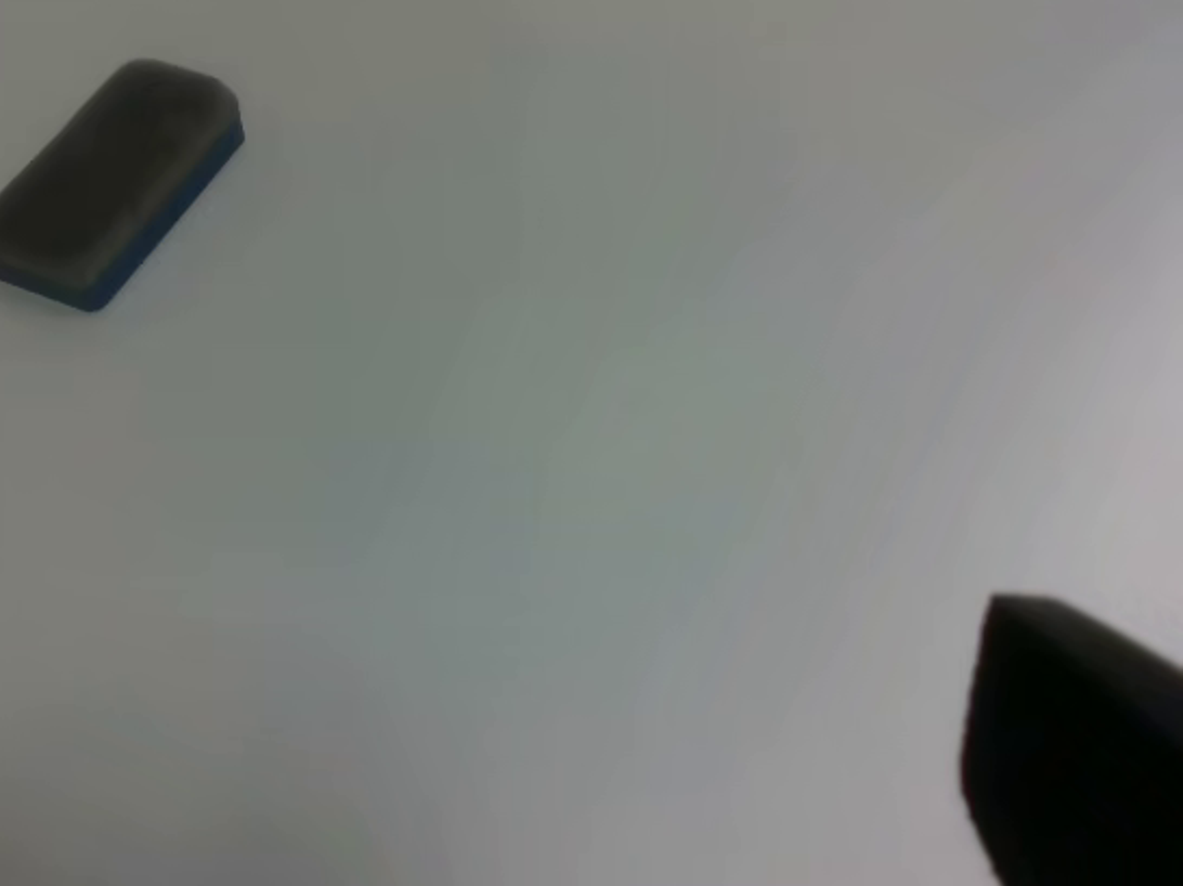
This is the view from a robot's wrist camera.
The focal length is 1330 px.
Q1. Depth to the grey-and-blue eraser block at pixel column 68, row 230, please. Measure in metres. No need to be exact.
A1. I'd estimate 0.48 metres.

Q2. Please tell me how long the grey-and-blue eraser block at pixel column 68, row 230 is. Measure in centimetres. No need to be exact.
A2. It's 11 centimetres long.

